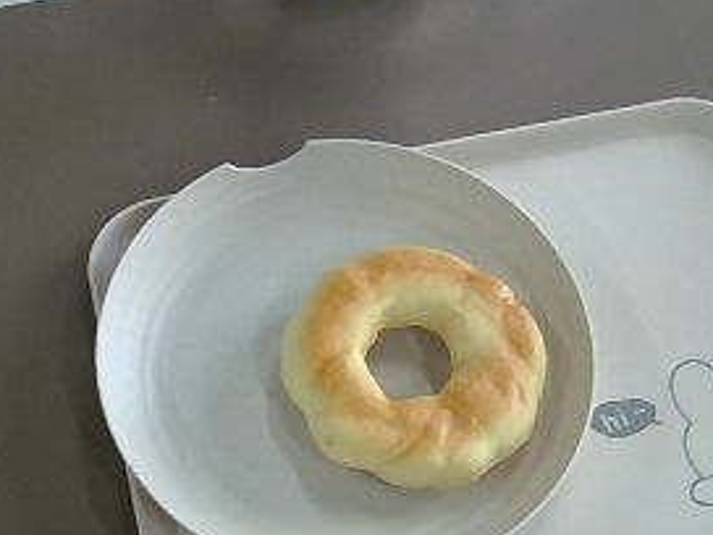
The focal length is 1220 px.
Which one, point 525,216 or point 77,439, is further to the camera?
point 525,216

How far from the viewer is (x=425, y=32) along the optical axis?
0.63 meters

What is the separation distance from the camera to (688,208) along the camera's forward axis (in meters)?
0.58

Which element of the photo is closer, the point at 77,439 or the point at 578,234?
the point at 77,439

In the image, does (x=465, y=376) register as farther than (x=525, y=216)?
No

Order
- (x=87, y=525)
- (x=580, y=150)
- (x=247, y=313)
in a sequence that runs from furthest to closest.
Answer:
(x=580, y=150) > (x=247, y=313) > (x=87, y=525)

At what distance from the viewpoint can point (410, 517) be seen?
50.7 centimetres

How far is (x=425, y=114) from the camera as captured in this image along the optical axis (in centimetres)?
61.0

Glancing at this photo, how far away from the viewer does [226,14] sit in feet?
2.07

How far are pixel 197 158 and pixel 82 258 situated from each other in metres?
0.08

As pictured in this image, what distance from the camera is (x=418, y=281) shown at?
0.54 meters

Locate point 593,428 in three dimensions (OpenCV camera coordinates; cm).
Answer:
(10.1, 6.9, 53.2)

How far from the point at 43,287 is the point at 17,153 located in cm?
7.4

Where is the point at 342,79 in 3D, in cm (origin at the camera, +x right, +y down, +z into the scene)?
(-0.8, -9.2, 61.7)

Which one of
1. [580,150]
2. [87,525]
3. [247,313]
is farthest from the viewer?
[580,150]

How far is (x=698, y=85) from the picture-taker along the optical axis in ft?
2.05

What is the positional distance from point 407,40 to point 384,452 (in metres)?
0.23

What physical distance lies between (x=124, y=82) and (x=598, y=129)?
23.0 cm

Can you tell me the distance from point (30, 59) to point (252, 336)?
0.19m

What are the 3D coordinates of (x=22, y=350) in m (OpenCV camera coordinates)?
(-0.149, 0.036, 0.534)

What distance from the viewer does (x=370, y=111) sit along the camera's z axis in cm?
60.9

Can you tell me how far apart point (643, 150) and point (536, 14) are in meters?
0.09

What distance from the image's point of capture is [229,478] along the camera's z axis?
0.51 meters
